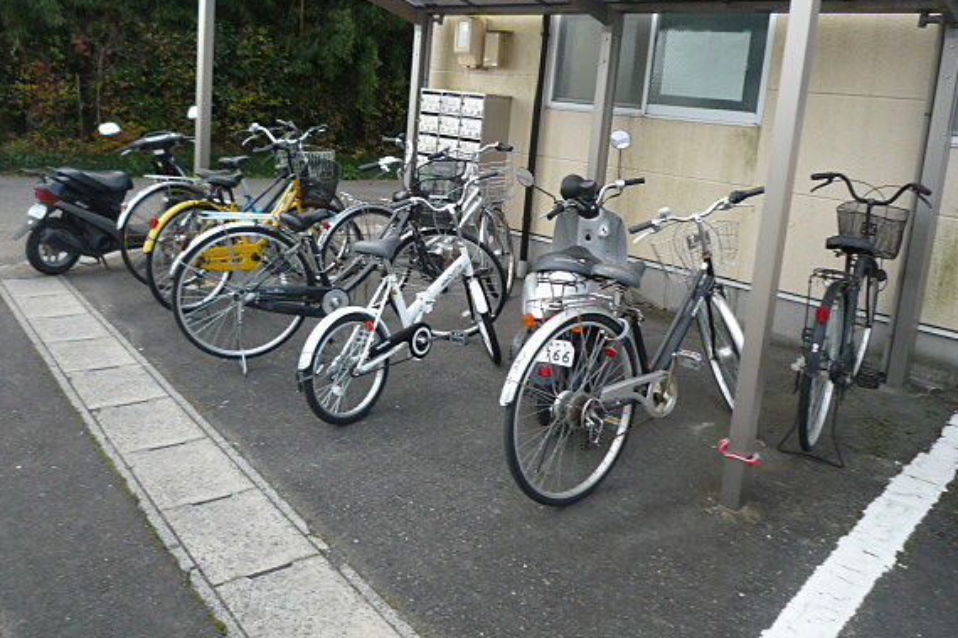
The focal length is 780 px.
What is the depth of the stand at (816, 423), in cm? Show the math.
Endpoints: (830, 379), (830, 465)
Real size ~ 35.7 cm
Apparent size = 465 - 379 = 86 px
Distance from the camera = focal length * real size / apparent size = 780 * 35.7 / 86 = 323.8 cm
